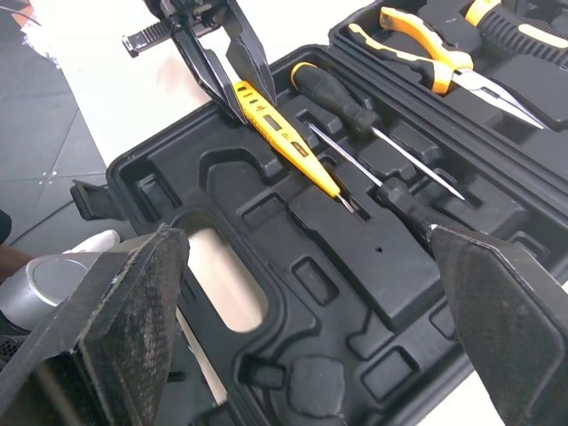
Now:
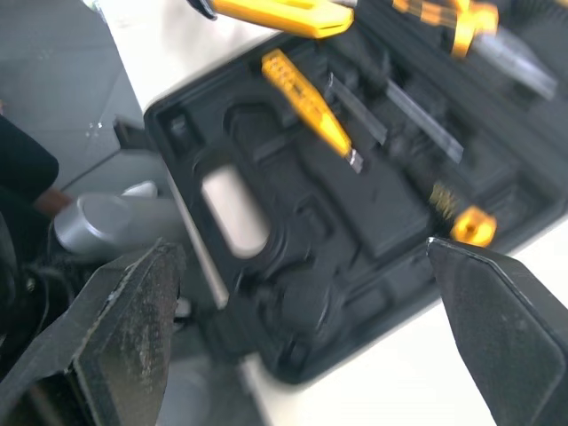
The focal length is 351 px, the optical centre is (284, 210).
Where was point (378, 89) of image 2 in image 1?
[364, 129]
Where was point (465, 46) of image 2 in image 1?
[445, 83]
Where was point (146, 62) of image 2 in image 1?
[104, 113]
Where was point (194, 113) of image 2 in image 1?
[163, 165]
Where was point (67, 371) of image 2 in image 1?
on the gripper
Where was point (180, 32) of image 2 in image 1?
[140, 79]
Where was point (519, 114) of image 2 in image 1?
[515, 148]
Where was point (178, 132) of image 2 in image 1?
[147, 190]
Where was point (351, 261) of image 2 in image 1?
[362, 326]
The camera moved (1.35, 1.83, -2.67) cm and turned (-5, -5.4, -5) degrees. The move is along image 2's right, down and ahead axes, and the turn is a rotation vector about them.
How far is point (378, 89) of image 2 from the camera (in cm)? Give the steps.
Match in image 1: (364, 129)
Lens distortion: small
Without the rotation = (364, 129) rotated by (5, 5.4, 5) degrees = (411, 102)
Disparity in x = 411 − 378 = 33 px
Pixels from centre = 411 − 284 = 127 px
Depth = (focal length × move right − pixels from centre × move ahead) / disparity = (351 × 1.35 − 127 × (-2.67)) / 33 = (473.85 − (-339.09)) / 33 = 812.94 / 33 = 24.6 cm
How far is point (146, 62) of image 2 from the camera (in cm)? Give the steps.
Match in image 1: (104, 113)
Lens distortion: small
Without the rotation = (104, 113) rotated by (5, 5.4, 5) degrees = (150, 70)
Disparity in y = 70 − 62 = 8 px, too small to triangulate
Estimated depth ≈ 34.9 cm
